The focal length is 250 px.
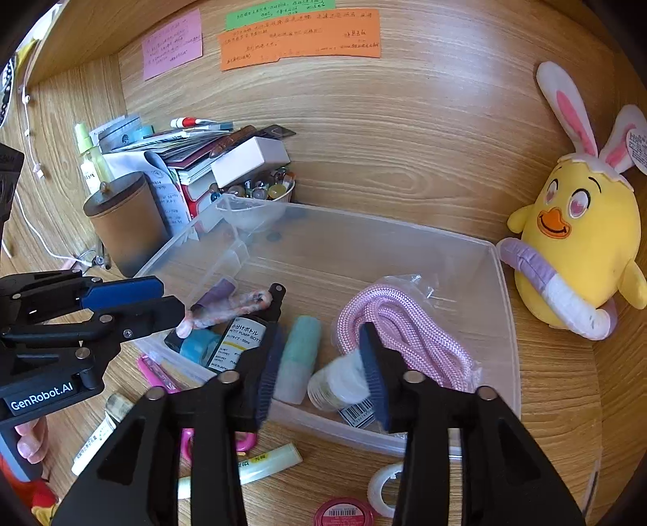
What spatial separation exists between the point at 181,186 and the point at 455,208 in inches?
13.58

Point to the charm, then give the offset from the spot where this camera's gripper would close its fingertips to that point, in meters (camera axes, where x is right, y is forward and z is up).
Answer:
[227,308], offset (-0.069, 0.045, 0.007)

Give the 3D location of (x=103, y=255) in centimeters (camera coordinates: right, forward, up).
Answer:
(-34.9, 29.3, 2.1)

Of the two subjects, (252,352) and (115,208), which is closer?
(252,352)

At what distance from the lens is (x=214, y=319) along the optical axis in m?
0.17

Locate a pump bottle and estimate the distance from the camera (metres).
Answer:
[239, 340], 0.152 metres

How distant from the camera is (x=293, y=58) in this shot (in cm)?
21.7

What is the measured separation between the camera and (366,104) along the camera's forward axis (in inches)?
9.31

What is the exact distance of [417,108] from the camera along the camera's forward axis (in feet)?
0.72

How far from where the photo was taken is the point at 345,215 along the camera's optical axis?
201 millimetres

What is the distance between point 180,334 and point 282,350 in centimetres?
8.8

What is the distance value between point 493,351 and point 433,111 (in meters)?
0.24

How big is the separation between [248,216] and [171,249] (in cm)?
8.8

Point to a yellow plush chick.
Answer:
(578, 243)

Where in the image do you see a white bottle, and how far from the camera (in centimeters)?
(336, 380), 13.4 centimeters

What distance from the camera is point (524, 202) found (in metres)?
0.23

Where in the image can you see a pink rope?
(396, 320)

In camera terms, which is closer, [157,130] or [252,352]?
[252,352]

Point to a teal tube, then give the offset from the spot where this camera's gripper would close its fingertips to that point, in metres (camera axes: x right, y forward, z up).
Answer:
[299,356], offset (-0.015, 0.041, -0.026)

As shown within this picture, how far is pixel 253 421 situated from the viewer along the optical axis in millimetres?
64

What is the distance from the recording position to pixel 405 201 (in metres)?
0.30

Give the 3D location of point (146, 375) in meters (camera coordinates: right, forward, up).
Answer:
(-0.152, 0.166, -0.094)

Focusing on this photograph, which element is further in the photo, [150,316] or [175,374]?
[175,374]
